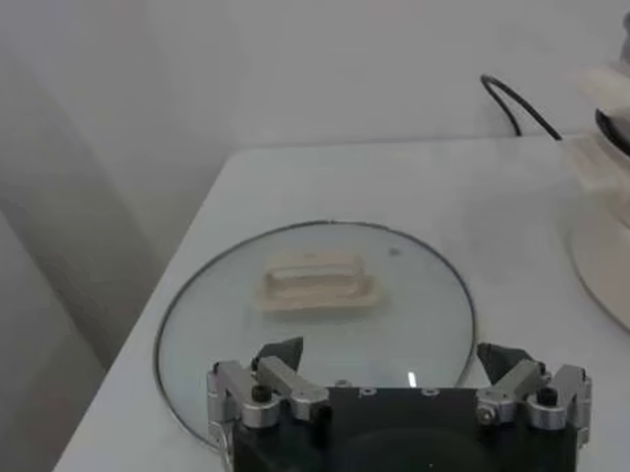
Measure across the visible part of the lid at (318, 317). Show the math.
True size ≈ 28.5 cm
Edge pixels: (155, 357), (464, 283)
Size in the image = √((464 - 155)² + (357 - 283)²) = 318 px
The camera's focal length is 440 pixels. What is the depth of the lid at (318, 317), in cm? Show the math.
Distance = focal length · true size / size in the image = 440 · 28.5 / 318 = 39.4 cm
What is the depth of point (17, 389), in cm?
58.4
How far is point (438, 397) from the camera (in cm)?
15.6
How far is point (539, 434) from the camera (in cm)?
14.3
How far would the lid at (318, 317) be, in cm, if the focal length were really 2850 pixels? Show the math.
Distance = focal length · true size / size in the image = 2850 · 28.5 / 318 = 255.4 cm
